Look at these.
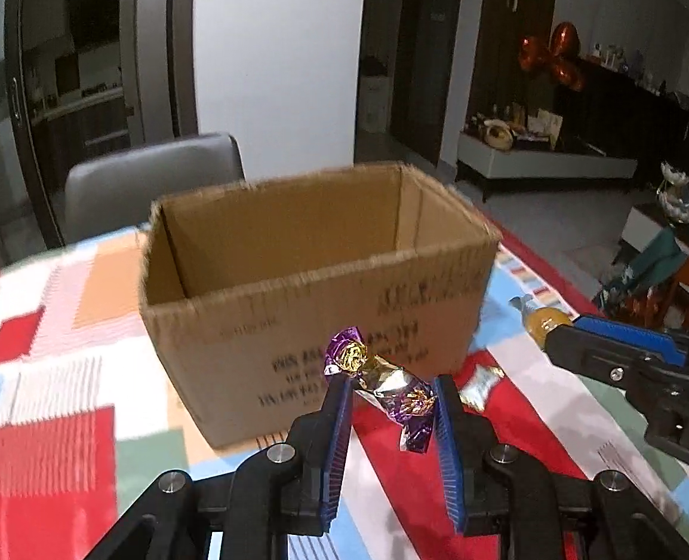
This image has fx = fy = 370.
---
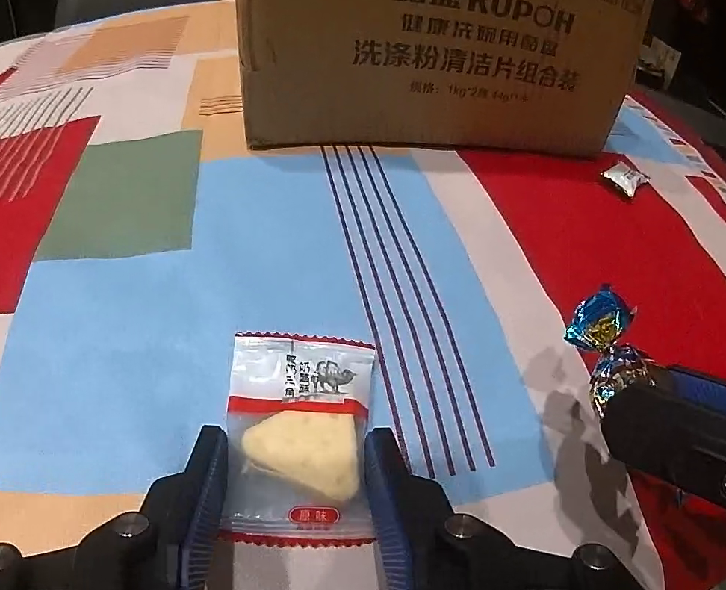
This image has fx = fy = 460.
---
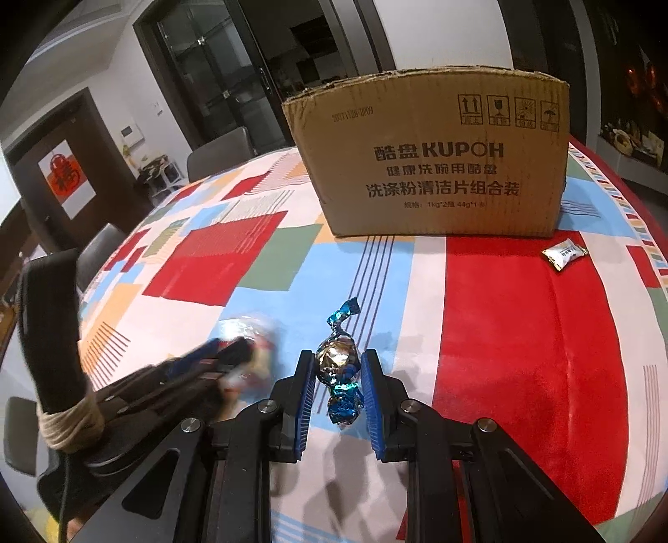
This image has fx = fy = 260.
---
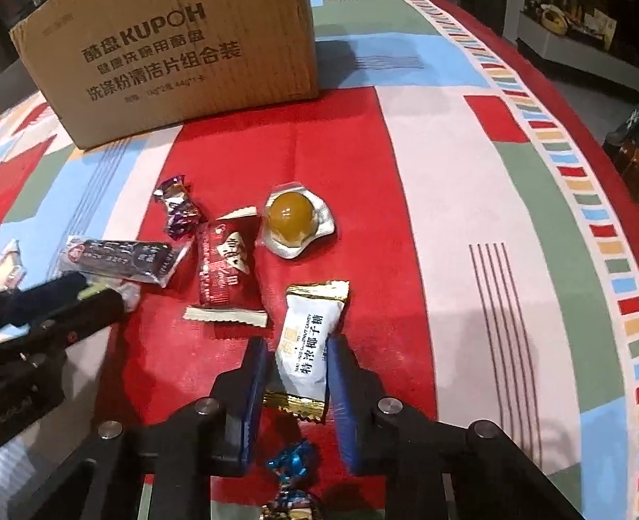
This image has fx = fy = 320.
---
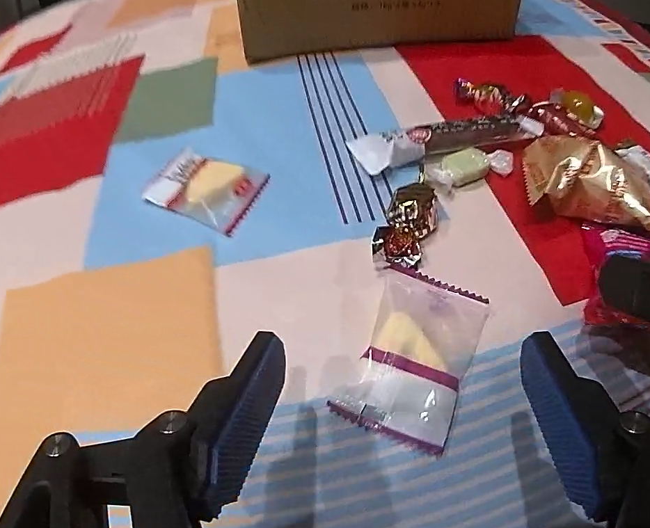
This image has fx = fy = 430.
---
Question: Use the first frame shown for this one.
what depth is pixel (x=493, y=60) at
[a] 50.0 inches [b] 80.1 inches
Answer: [b] 80.1 inches

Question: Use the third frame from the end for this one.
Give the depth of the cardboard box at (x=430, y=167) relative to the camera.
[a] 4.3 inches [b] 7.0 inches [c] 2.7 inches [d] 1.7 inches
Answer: [b] 7.0 inches

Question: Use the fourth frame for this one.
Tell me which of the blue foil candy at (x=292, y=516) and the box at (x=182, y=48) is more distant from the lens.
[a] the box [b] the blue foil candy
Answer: [a] the box

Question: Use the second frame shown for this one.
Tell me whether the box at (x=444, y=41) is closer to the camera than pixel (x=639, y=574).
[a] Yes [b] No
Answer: [b] No

